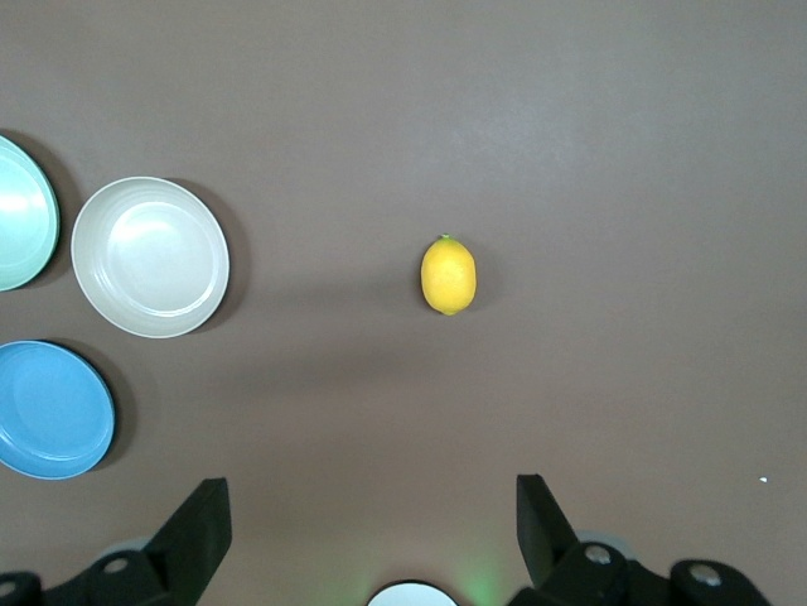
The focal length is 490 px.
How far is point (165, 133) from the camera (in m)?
0.586
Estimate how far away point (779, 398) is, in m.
0.613
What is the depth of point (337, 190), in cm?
59.0
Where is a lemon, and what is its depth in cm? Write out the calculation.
Location: (449, 268)
Edge pixels: (448, 235), (448, 314)
Span in pixels = 314 - 235 = 79 px
Real span ≈ 9.1 cm
Distance from the camera = focal length × real span / span in pixels = 490 × 9.1 / 79 = 56.4 cm
